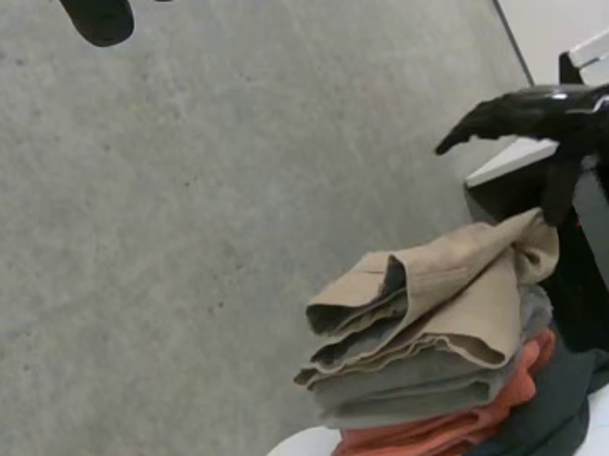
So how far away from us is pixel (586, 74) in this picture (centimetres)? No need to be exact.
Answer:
~184 cm
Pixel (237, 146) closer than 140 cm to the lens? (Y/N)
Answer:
Y
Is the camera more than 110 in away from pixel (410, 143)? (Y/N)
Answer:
N
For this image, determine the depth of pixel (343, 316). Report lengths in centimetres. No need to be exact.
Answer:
~64 cm
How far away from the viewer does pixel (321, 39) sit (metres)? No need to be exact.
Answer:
~1.39 m
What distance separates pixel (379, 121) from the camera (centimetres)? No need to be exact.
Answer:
~149 cm
